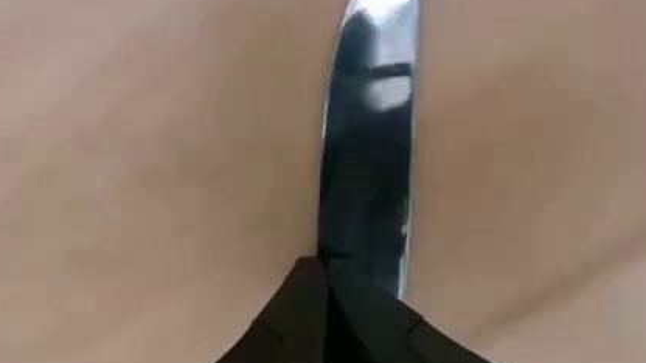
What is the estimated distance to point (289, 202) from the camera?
0.331ft

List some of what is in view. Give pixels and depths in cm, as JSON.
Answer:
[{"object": "table knife", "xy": [371, 118], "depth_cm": 9.8}]

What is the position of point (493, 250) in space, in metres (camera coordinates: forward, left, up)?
(0.107, -0.035, -0.014)

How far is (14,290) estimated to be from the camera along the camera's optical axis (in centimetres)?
10.0

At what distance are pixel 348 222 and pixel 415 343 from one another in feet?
0.125

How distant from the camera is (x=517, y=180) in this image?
0.104 meters

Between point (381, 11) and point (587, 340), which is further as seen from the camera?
point (587, 340)

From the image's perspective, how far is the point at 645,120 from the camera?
103mm

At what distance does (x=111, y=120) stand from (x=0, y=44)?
24 mm

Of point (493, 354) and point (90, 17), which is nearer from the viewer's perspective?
point (90, 17)

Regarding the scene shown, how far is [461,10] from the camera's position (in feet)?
0.311

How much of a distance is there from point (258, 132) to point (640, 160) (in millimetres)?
75

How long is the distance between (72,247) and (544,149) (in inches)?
3.81

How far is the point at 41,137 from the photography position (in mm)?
93

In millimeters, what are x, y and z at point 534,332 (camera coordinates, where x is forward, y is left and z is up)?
(113, -46, -33)

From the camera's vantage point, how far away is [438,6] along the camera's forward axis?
0.310 feet

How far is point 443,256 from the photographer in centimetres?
10.7
